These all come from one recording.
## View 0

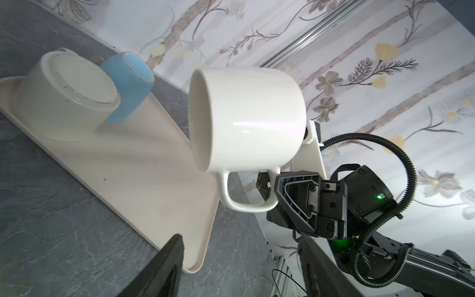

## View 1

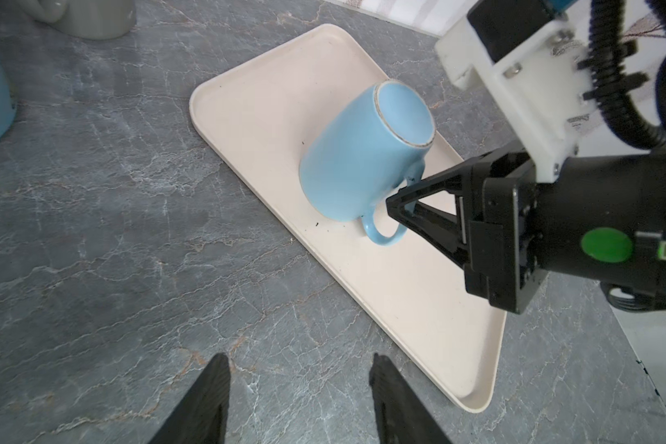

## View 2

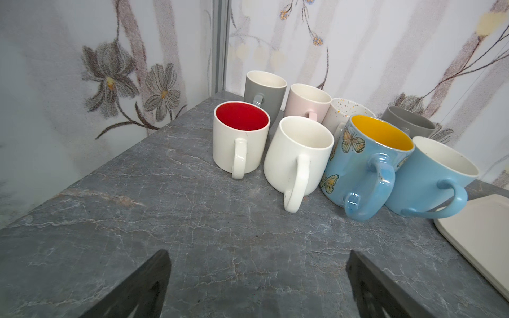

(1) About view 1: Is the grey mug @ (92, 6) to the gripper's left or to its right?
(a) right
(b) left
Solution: b
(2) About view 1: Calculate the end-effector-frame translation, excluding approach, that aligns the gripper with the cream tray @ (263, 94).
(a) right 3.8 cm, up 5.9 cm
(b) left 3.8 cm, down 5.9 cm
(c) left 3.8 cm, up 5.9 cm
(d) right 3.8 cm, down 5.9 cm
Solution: c
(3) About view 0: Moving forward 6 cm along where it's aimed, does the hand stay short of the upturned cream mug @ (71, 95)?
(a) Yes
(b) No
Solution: a
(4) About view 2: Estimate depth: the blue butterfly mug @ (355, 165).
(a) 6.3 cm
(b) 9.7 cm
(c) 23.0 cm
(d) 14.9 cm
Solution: c
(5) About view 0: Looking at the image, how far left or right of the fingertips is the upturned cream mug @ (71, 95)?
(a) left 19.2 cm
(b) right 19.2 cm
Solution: a
